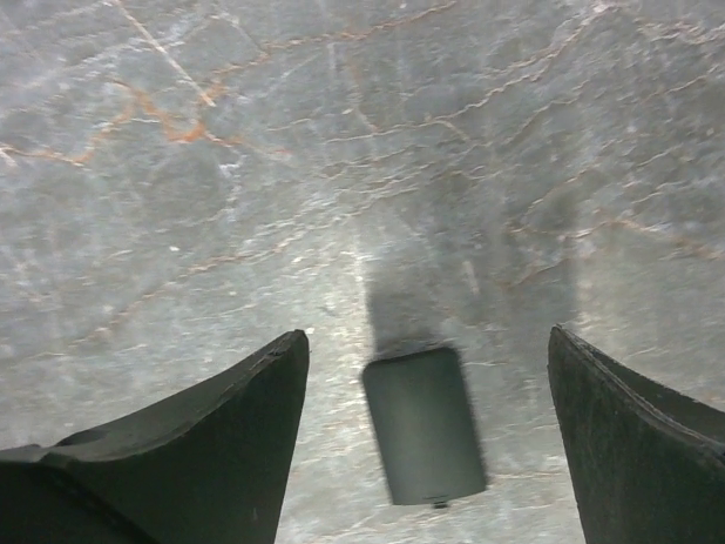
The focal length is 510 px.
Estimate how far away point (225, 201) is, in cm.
19.4
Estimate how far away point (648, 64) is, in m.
0.171
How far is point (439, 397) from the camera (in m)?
0.191
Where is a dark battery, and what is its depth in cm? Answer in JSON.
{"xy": [424, 425], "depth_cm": 19.3}
